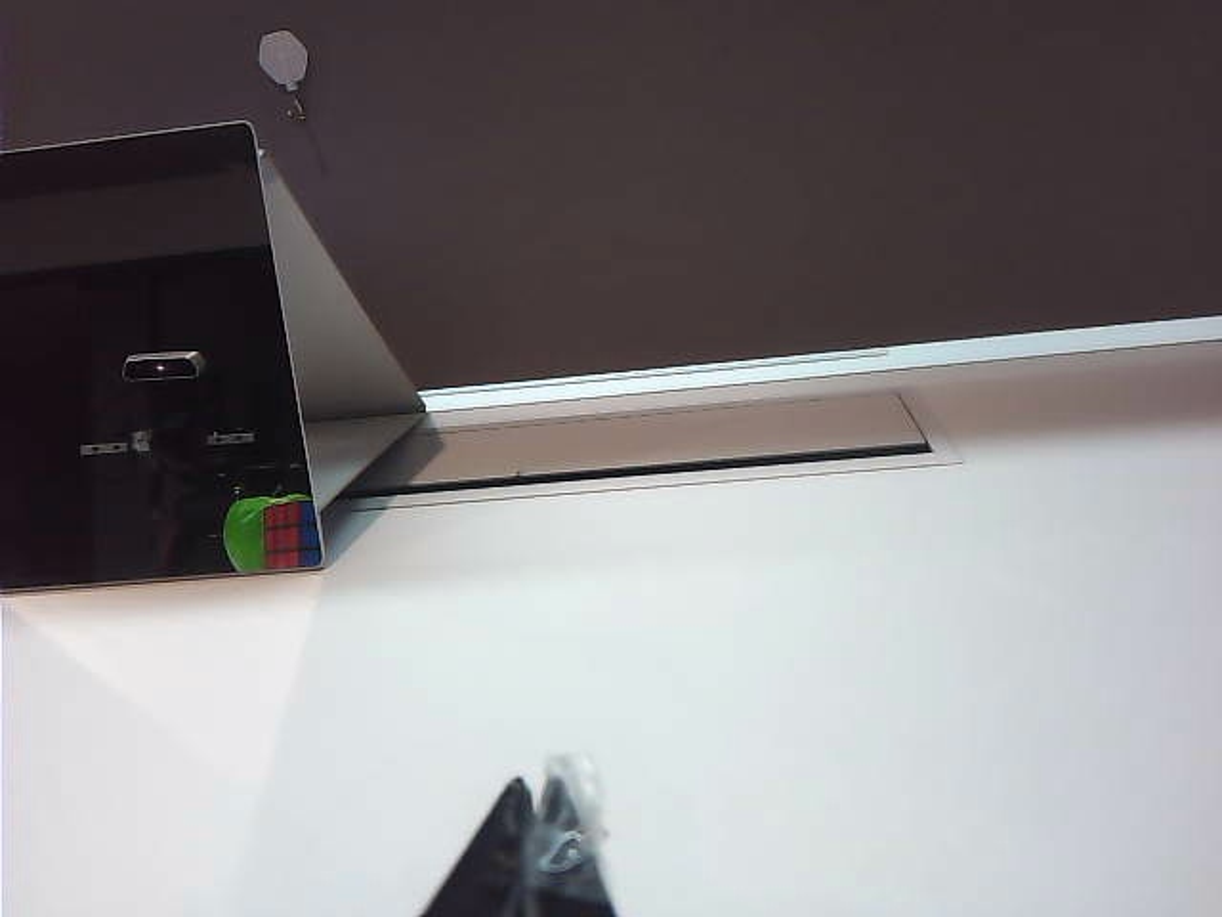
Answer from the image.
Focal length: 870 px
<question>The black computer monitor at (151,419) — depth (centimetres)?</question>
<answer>46.4 cm or so.</answer>
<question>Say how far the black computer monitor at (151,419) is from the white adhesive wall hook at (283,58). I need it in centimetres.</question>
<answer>About 24.8 cm, straight-line.</answer>
